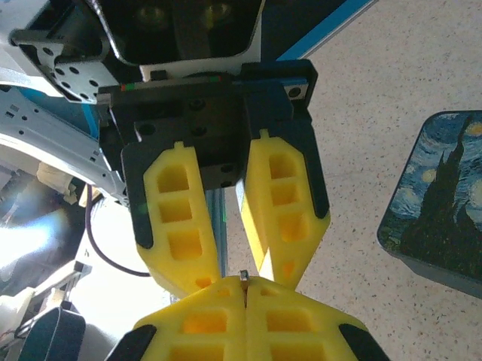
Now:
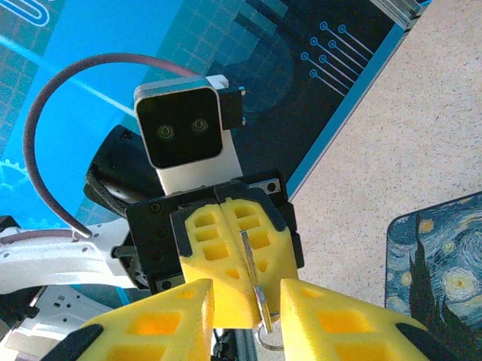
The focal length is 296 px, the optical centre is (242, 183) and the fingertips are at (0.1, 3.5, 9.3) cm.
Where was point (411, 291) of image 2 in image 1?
[430, 188]
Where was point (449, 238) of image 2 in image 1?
out of view
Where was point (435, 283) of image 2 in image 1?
[462, 187]
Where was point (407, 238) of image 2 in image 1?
[447, 136]
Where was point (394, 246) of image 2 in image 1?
[427, 140]
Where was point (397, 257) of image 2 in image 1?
[426, 152]
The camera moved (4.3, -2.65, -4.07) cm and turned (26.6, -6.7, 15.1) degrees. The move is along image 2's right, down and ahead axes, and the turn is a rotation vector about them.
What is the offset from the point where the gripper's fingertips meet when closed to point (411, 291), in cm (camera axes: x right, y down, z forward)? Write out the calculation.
Same point in image 1: (430, 188)
Lens distortion: small
With the camera's turn undone = (430, 188) rotated by (-26.6, 6.7, -15.1) degrees = (516, 276)
Shift in x = 516 − 411 = 105 px
Pixels from centre = 516 − 242 = 274 px
Depth = (focal length × move right − pixels from centre × move ahead) ÷ shift = (296 × 4.3 − 274 × (-4.07)) ÷ 105 = (1272.8 − (-1115.18)) ÷ 105 = 2387.98 ÷ 105 = 22.7 cm
Right of the camera ≈ 13.1 cm
Down from the camera ≈ 8.4 cm
From the fingertips = (right, down, depth) − fingertips = (13.1, 8.4, 22.7) − (0.1, 3.5, 9.3) = (13.0, 4.9, 13.4) cm
If I closed now, would that point be between the fingertips? no
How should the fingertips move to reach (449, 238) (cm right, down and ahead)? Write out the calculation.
Same point in image 1: out of view, so can't triangulate
Estimated depth ≈ 22.1 cm
Right of the camera ≈ 15.7 cm
Down from the camera ≈ 4.2 cm
From the fingertips = (right, down, depth) − fingertips = (15.7, 4.2, 22.1) − (0.1, 3.5, 9.3) = (15.6, 0.7, 12.8) cm
If I closed now, would that point be between the fingertips? no
